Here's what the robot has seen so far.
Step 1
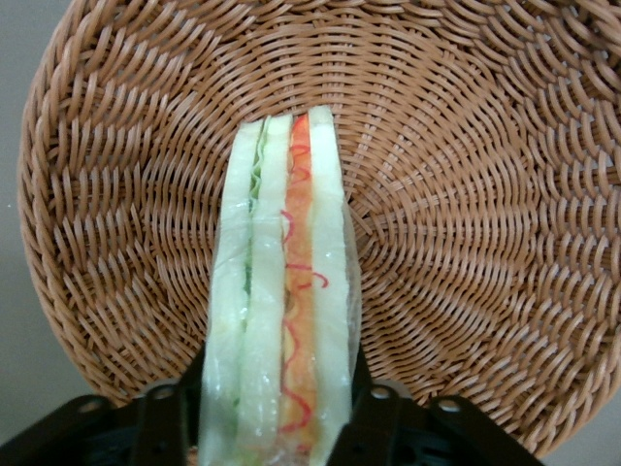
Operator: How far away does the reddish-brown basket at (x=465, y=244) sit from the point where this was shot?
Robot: It's roughly 7.9in from the lens.
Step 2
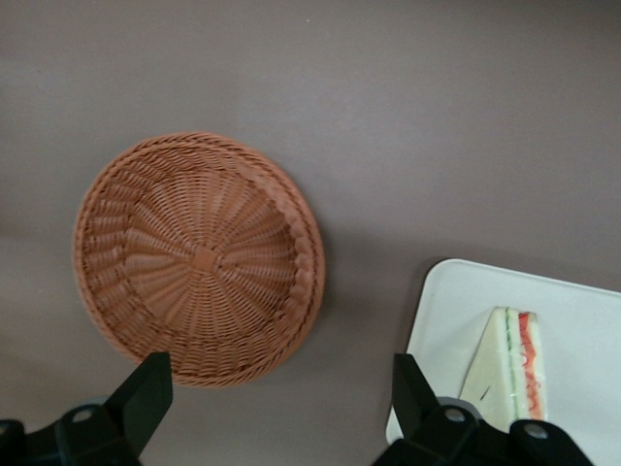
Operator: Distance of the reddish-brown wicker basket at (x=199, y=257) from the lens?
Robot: 18.3in or so.
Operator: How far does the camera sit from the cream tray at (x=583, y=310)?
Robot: 17.5in or so.
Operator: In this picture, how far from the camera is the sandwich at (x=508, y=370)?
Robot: It's about 15.8in away.
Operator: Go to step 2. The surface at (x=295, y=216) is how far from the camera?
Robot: Approximately 16.4in.
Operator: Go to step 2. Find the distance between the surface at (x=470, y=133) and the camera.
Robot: 16.7in, roughly.
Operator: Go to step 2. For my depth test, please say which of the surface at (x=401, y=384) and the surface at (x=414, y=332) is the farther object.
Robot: the surface at (x=414, y=332)
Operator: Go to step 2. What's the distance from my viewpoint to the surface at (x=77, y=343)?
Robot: 20.2in.
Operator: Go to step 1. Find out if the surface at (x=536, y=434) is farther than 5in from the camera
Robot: Yes
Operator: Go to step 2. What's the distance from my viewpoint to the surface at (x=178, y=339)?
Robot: It's 18.8in away.
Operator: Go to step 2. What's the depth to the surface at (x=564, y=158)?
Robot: Roughly 16.5in from the viewpoint.
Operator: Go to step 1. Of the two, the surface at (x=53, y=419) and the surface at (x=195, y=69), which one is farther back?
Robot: I'd go with the surface at (x=195, y=69).
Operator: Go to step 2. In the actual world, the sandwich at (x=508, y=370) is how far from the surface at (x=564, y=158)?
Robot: Around 9.6in.
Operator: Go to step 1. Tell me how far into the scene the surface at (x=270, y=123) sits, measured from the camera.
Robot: Somewhere near 6.9in.
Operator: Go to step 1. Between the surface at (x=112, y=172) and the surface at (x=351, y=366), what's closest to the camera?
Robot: The closer one is the surface at (x=351, y=366).
